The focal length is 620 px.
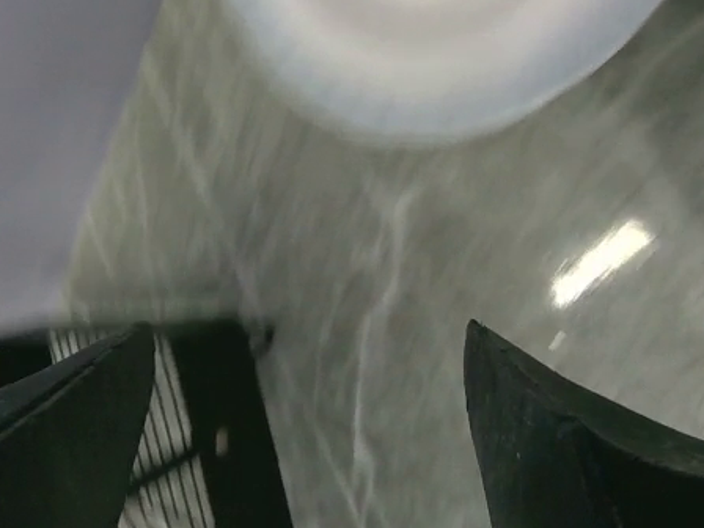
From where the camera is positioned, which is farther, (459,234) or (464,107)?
(459,234)

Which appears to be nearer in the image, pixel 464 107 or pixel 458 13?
pixel 464 107

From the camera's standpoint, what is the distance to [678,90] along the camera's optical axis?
7.91 inches

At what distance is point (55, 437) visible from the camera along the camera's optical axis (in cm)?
9.5

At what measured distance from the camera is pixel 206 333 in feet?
1.063

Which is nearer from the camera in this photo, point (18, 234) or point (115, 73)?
point (115, 73)

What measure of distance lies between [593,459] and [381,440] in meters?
0.259

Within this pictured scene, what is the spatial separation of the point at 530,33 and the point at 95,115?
1.015 feet

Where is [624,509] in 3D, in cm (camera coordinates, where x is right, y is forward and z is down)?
(2.9, 6.6, 2.6)

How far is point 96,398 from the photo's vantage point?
0.111 m

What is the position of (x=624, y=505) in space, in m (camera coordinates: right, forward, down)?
(0.029, 0.066, 0.026)

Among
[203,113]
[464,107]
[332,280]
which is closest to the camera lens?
[464,107]

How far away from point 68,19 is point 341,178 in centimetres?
18.2

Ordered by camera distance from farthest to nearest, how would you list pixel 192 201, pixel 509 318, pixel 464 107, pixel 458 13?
pixel 192 201 > pixel 509 318 > pixel 458 13 > pixel 464 107

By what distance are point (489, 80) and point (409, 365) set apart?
0.487 feet

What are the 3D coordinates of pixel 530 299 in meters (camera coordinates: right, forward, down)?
(0.072, 0.251, 0.014)

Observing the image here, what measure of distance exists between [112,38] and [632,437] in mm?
368

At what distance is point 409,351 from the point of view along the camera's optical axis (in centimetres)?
29.8

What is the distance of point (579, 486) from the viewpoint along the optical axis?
0.078 m

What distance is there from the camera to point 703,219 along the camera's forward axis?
0.205 metres

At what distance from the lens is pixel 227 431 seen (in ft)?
1.071

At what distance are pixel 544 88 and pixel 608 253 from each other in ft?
0.245

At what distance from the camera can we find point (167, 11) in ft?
1.173
